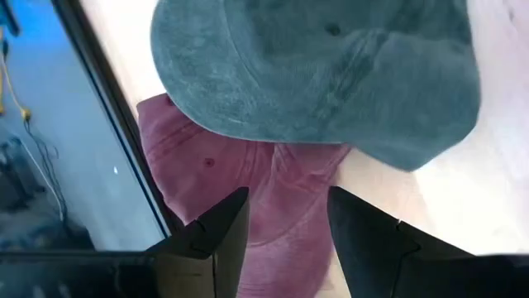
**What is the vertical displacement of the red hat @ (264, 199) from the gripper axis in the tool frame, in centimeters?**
down by 3.4 cm

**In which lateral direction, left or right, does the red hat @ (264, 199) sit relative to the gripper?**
left

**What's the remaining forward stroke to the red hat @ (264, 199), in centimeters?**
5.8 cm

